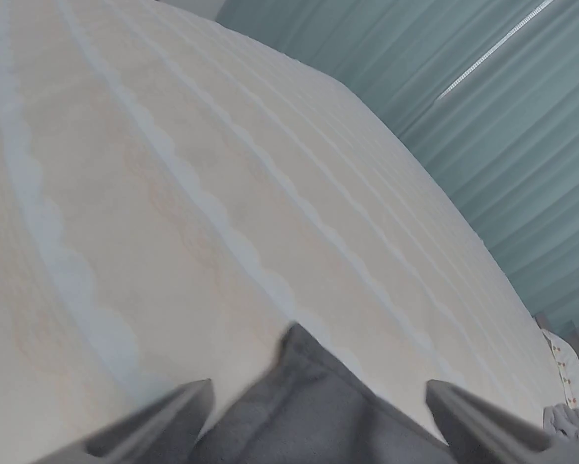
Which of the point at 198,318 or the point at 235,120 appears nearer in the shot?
the point at 198,318

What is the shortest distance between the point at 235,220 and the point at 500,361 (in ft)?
1.298

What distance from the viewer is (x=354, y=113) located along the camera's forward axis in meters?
0.675

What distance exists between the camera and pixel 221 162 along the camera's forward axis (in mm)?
175

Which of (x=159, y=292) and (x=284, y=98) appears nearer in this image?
(x=159, y=292)

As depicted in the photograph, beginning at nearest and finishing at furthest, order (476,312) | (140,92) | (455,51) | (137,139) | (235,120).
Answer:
(137,139), (140,92), (235,120), (476,312), (455,51)

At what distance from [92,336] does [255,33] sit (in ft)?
6.718

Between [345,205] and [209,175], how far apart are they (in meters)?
0.135

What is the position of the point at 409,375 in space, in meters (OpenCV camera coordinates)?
(0.080, 0.097, 0.146)

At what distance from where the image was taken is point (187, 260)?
4.55 inches

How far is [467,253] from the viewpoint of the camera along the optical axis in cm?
50.6

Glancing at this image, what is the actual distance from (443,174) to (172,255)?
4.668 feet

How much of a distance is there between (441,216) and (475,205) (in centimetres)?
86.9

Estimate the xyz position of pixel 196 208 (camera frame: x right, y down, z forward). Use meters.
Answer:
(-0.050, -0.013, 0.138)

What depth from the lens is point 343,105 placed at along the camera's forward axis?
64.8 cm

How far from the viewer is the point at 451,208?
787 millimetres

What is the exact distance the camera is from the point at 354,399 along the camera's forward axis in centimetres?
11.5

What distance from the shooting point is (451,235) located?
0.486 metres

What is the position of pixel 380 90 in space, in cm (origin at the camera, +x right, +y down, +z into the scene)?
(47.0, -77.4, 126.0)

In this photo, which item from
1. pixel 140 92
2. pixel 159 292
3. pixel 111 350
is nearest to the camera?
pixel 111 350

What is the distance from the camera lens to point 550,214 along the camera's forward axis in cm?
93.0

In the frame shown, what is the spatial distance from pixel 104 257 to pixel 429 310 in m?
0.254

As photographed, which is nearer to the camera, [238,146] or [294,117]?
[238,146]
